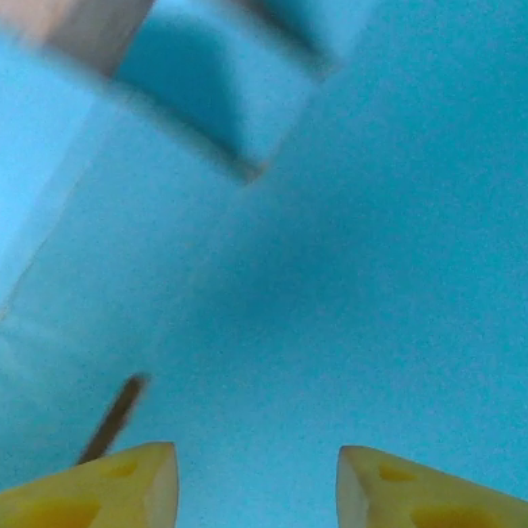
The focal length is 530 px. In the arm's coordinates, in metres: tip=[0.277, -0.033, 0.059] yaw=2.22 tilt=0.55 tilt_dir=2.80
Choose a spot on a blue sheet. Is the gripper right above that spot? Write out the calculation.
Blue sheet: at (359, 254)
Where the gripper would land: (179, 390)
Gap right in the image: about 0.051 m
Gap up in the image: about 0.032 m
Image right, in the arm's axes = (cos(yaw), sin(yaw)) = (cos(2.22), sin(2.22)) = (-0.605, 0.797)
Image up, in the arm's axes = (-sin(yaw), cos(yaw)) = (-0.797, -0.605)
Move = gap right * image right + gap up * image up = 0.051 * (-0.605, 0.797) + 0.032 * (-0.797, -0.605) = (-0.056, 0.021) m
Target = tip + move = (0.277, -0.033) + (-0.056, 0.021) = (0.221, -0.012) m
Distance to move = sqrt((-0.056)^2 + 0.021^2) = 0.060 m
Lined up (within 0.02 m)? 0.060 >= 0.02, so no
